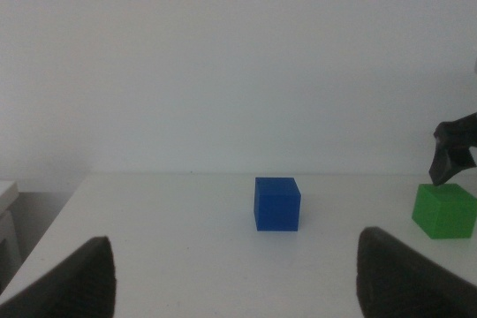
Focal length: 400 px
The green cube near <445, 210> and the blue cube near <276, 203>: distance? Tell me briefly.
Close to 7.7 inches.
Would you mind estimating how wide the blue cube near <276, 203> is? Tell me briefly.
Looks like 2.1 inches.
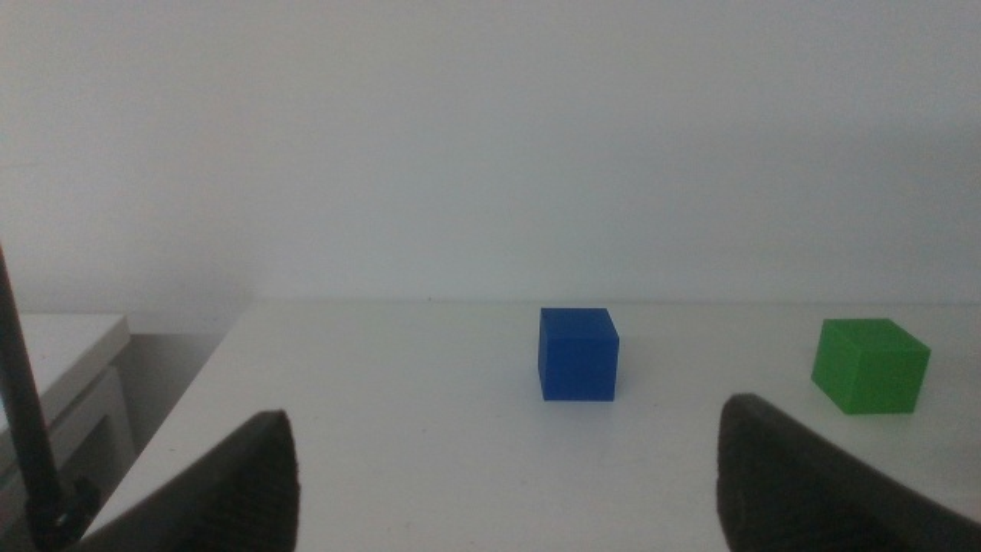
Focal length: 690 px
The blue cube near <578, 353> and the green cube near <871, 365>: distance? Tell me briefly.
Close to 7.7 inches.
